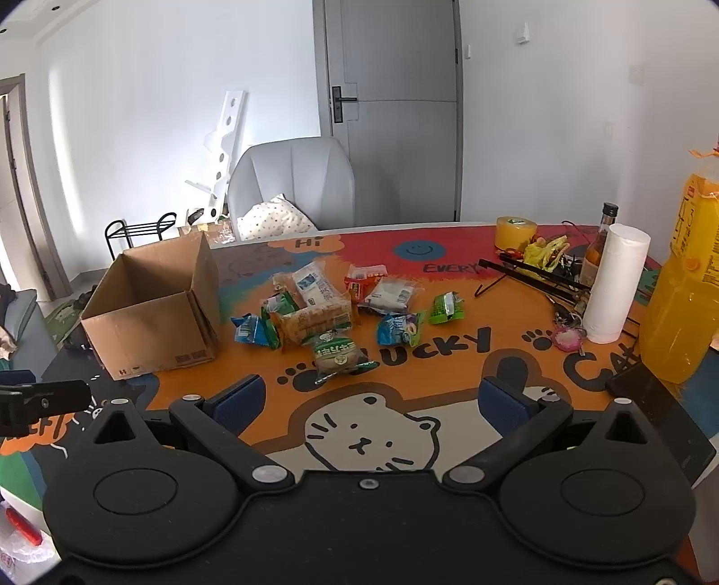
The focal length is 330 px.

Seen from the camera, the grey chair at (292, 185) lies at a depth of 116.8 cm.
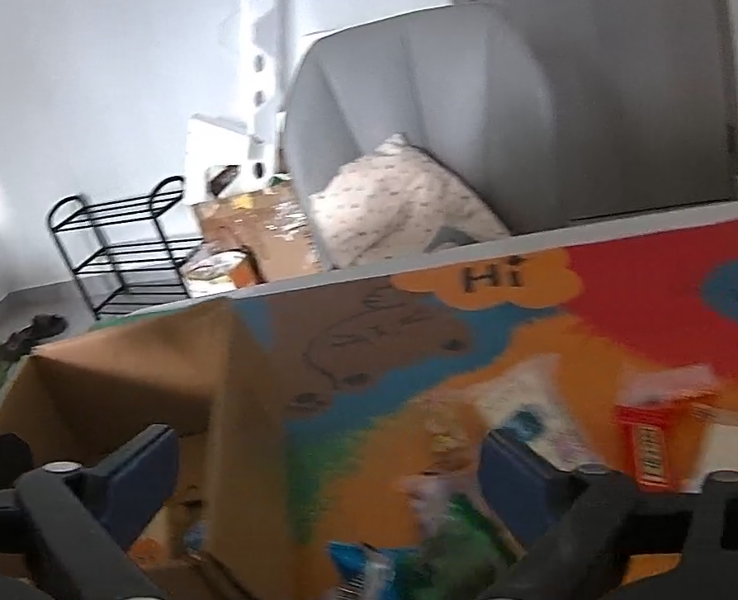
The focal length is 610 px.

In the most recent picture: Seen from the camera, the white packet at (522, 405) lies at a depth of 33.0 cm.
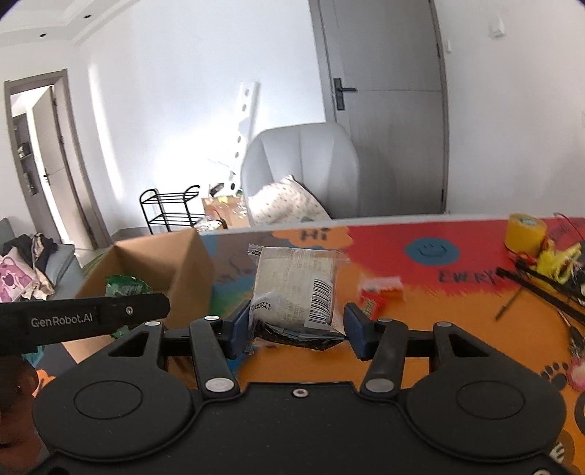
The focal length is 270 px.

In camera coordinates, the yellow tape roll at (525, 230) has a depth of 33.8 cm.
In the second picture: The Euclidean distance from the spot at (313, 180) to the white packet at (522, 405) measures 76.6 cm.
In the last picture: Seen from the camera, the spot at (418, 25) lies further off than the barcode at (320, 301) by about 115.0 cm.
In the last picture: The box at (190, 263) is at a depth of 31.5 cm.
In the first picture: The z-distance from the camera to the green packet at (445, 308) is 40.1 cm.
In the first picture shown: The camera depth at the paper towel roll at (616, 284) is 31.2 cm.
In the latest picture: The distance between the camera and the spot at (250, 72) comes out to 164.0 cm.
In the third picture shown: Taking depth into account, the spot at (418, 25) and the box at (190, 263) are 200.3 cm apart.
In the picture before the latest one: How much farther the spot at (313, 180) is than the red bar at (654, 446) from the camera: 74.2 cm.
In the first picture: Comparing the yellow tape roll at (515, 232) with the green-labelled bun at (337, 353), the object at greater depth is the yellow tape roll.
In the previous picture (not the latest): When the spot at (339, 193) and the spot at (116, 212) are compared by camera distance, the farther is the spot at (116, 212).
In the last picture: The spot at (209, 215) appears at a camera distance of 187.7 cm.
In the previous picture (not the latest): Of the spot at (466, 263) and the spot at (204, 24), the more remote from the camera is the spot at (204, 24).
